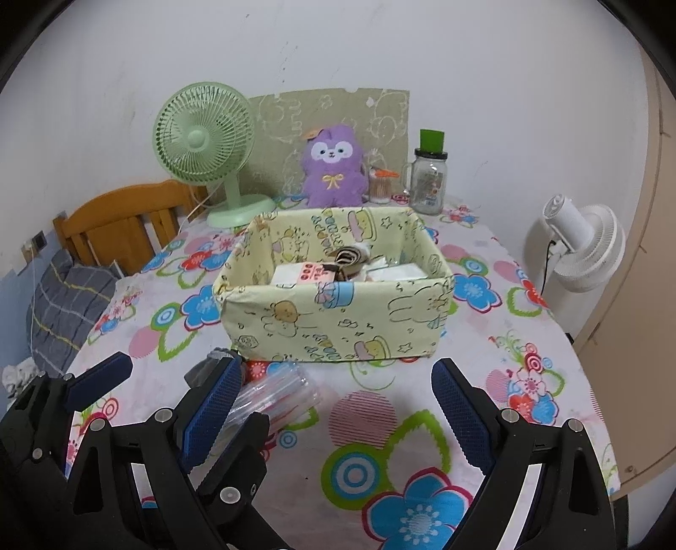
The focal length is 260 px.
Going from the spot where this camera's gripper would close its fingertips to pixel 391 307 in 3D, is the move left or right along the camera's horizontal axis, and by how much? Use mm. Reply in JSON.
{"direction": "right", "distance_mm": 41}

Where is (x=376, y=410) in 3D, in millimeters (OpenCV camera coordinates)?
(35, 104, 207)

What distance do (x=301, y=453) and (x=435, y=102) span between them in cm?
71.2

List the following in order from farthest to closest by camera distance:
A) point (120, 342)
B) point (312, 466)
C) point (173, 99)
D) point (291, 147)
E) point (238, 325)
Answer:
1. point (291, 147)
2. point (173, 99)
3. point (120, 342)
4. point (238, 325)
5. point (312, 466)

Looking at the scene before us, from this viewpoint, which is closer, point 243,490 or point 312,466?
point 243,490

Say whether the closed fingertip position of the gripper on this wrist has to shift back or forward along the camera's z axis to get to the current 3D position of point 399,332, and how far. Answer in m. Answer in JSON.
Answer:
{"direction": "forward", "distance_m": 0.085}

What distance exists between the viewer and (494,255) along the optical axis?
15.47 inches

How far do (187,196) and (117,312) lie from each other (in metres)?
0.434

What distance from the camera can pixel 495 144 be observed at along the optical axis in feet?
1.699

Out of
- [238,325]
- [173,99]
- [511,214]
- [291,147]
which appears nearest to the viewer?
[238,325]

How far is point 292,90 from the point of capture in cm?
48.6

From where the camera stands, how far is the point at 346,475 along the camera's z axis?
163mm

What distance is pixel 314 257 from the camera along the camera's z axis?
1.090 feet

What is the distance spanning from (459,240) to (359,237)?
23.3 centimetres

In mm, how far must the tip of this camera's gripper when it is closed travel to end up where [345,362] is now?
125

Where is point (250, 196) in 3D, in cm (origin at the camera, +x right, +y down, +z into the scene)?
(-22.2, -24.3, 61.9)

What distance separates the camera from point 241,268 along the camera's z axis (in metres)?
0.239

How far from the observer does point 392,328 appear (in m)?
0.210

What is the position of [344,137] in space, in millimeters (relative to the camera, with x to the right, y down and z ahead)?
(18, -346, 519)

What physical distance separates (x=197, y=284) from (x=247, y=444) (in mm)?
339

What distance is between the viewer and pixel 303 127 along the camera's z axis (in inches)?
21.58

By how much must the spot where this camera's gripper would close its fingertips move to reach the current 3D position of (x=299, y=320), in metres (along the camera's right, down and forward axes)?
(-0.029, -0.013, 0.072)

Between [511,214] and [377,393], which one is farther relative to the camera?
[511,214]

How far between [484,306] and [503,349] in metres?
0.072

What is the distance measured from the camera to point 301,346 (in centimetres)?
22.6

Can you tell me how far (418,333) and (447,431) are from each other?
0.091m
